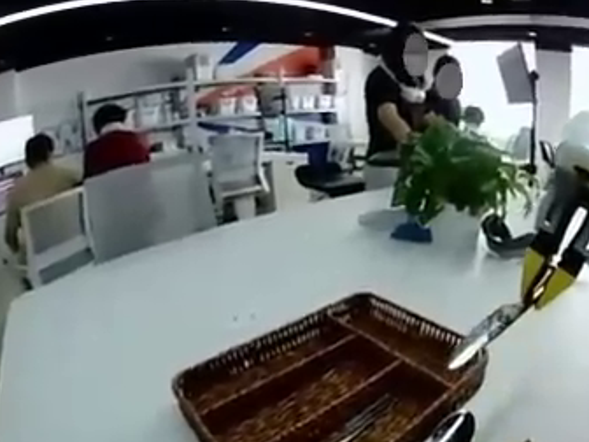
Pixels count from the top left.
**Question:** Say which is more distant from the camera: the spot at pixel (x=193, y=95) or the spot at pixel (x=376, y=313).
**Answer:** spot at pixel (x=193, y=95)

**Question:** closer one? the spot at pixel (x=458, y=169) / the spot at pixel (x=111, y=67)
**Answer:** spot at pixel (x=458, y=169)

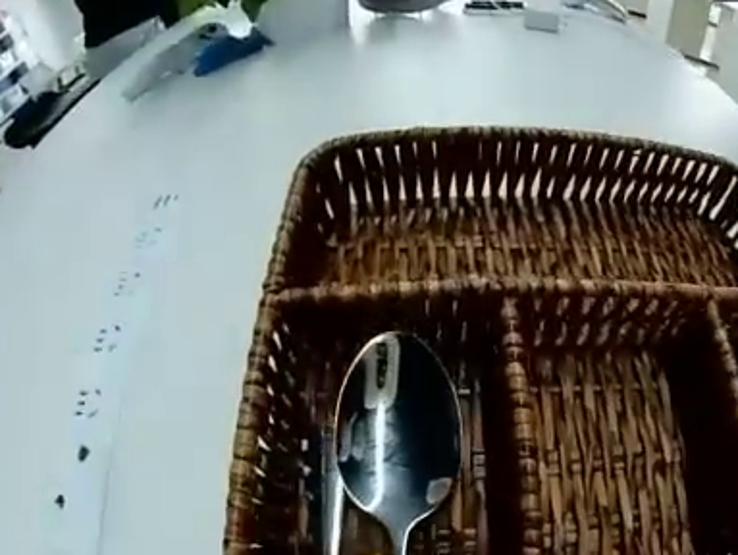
**Question:** Say which is more distant from the camera: the spot at pixel (x=309, y=110) or the spot at pixel (x=93, y=515).
**Answer:** spot at pixel (x=309, y=110)

**Question:** closer one? the spot at pixel (x=193, y=174) / the spot at pixel (x=619, y=492)
**Answer:** spot at pixel (x=619, y=492)

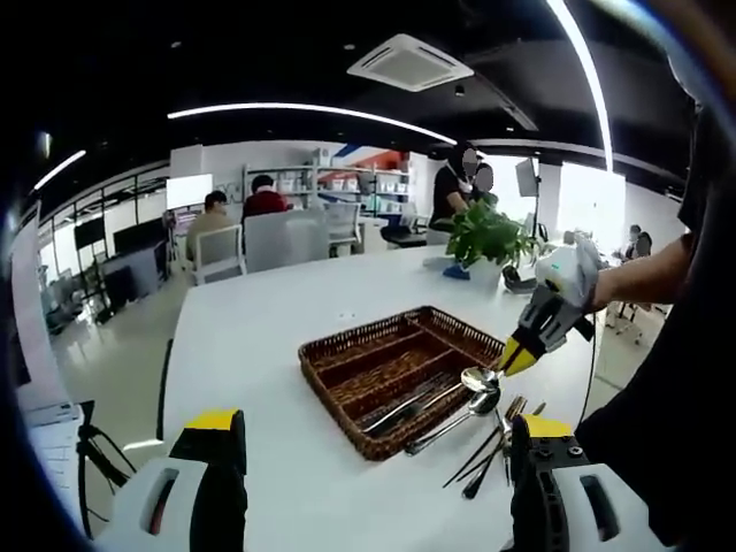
**Question:** Say which is more distant from the camera: the spot at pixel (x=357, y=388) or the spot at pixel (x=311, y=483).
**Answer:** spot at pixel (x=357, y=388)

**Question:** closer one? the spot at pixel (x=580, y=251) / the spot at pixel (x=505, y=223)
**Answer:** spot at pixel (x=580, y=251)

